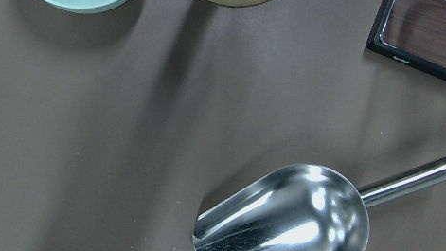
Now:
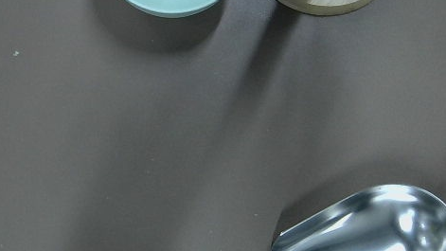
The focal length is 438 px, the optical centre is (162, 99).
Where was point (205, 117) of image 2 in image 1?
[127, 109]
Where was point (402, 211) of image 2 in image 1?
[315, 190]
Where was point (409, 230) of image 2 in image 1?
[321, 208]
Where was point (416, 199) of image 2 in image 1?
[326, 178]
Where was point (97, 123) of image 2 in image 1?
[21, 120]
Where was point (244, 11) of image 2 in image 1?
[164, 5]
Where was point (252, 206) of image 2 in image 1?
[175, 193]
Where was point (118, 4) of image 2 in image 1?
[40, 2]
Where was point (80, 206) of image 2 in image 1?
[6, 203]
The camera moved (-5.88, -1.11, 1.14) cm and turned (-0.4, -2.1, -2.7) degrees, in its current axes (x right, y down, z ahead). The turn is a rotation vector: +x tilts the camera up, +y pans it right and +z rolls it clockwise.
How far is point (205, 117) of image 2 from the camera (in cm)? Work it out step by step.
Same point in image 1: (127, 109)
Lens distortion: small
Without the rotation = (127, 109) rotated by (0.4, 2.1, 2.7) degrees = (143, 105)
Disparity in x = 143 − 205 = -62 px
Pixels from centre = 143 − 162 = -19 px
Depth = (focal length × move right − pixels from centre × move ahead) ÷ disparity = (438 × (-5.88) − (-19) × 1.14) ÷ (-62) = (-2575.44 − (-21.66)) ÷ (-62) = -2553.78 ÷ (-62) = 41.2 cm
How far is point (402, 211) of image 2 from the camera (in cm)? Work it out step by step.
Same point in image 1: (315, 190)
Lens distortion: small
Without the rotation = (315, 190) rotated by (0.4, 2.1, 2.7) degrees = (329, 196)
Disparity in x = 329 − 402 = -73 px
Pixels from centre = 329 − 162 = 167 px
Depth = (focal length × move right − pixels from centre × move ahead) ÷ disparity = (438 × (-5.88) − 167 × 1.14) ÷ (-73) = (-2575.44 − 190.38) ÷ (-73) = -2765.82 ÷ (-73) = 37.9 cm
